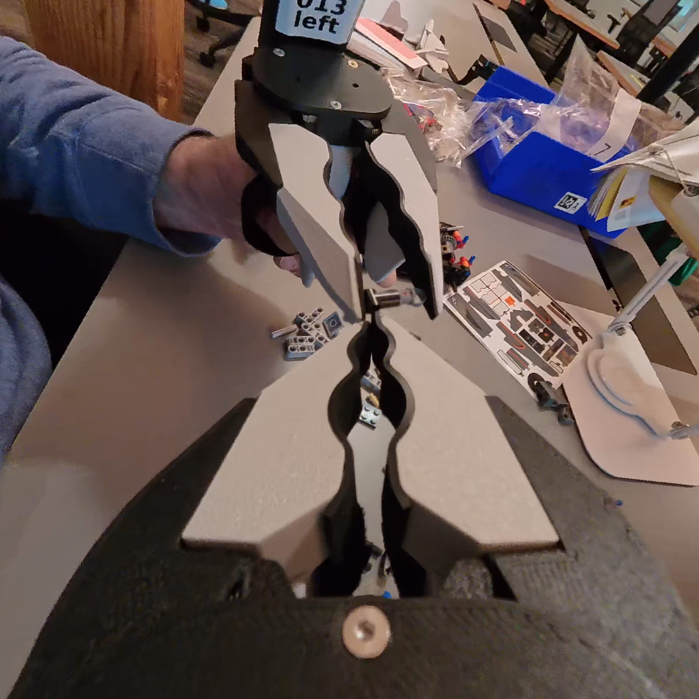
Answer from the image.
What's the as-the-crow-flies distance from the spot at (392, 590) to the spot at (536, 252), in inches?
19.0 inches or so.
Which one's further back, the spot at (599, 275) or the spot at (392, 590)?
That's the spot at (599, 275).
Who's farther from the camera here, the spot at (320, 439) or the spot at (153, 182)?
Looks like the spot at (153, 182).
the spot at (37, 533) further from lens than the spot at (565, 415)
nope
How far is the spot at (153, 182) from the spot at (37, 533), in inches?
The distance is about 8.5 inches.
